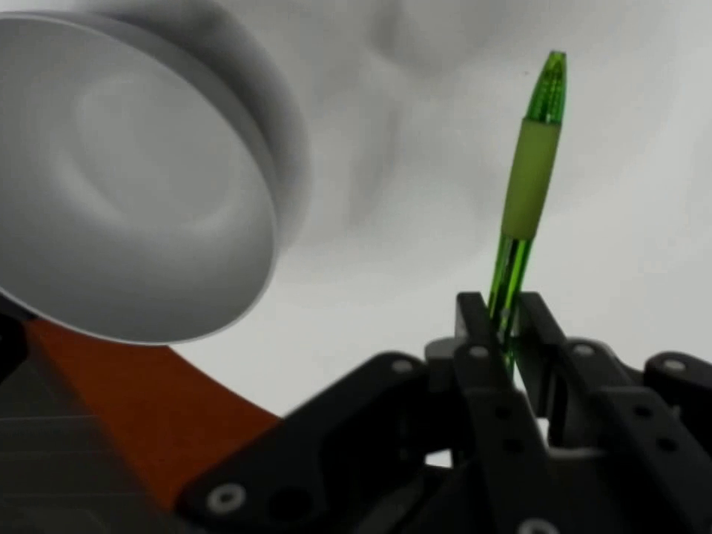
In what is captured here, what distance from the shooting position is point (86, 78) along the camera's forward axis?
11.43 inches

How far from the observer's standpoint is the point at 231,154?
30.6 centimetres

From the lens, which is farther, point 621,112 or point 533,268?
point 533,268

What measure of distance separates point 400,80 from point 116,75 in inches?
5.69

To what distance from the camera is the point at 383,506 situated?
0.373 feet

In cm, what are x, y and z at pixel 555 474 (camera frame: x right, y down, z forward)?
(3.0, 3.1, 7.9)

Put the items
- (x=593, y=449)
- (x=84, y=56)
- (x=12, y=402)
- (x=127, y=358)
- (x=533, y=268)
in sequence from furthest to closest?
(x=12, y=402) → (x=127, y=358) → (x=533, y=268) → (x=84, y=56) → (x=593, y=449)

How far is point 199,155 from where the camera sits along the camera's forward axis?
30.9 centimetres

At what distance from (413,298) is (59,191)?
21.6 centimetres

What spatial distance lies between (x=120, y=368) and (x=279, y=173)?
1348 mm

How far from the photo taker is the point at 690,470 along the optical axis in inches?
3.03

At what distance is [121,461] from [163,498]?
0.691 feet

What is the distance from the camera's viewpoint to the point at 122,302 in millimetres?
327

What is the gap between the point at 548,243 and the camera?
0.310 meters

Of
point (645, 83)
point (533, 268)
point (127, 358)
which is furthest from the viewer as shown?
point (127, 358)

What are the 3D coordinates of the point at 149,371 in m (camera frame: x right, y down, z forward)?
(-0.539, 0.276, 1.479)

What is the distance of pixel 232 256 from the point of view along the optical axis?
32.5 centimetres

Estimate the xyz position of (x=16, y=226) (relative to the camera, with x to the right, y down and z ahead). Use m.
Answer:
(-0.184, -0.022, 0.313)

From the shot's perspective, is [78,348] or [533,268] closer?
[533,268]

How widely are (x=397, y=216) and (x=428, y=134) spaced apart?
0.054 meters

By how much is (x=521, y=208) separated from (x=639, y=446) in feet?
0.275

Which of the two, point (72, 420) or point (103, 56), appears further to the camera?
point (72, 420)

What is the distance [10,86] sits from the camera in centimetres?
27.5
